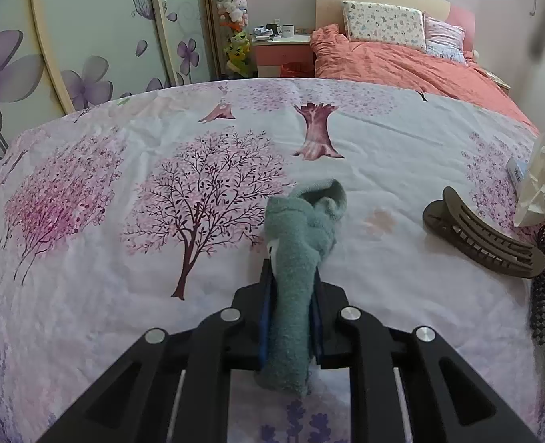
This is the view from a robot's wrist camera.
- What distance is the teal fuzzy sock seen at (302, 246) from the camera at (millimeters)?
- Roughly 106 millimeters.
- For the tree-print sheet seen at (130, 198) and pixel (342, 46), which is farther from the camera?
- Pixel (342, 46).
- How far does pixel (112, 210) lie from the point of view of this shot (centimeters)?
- Roughly 16.4 centimeters.
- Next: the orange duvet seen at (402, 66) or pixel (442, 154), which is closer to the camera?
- Pixel (442, 154).
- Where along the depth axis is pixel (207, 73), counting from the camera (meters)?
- Roughly 1.700 meters.
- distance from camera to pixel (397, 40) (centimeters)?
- Roughly 125.0 centimeters.
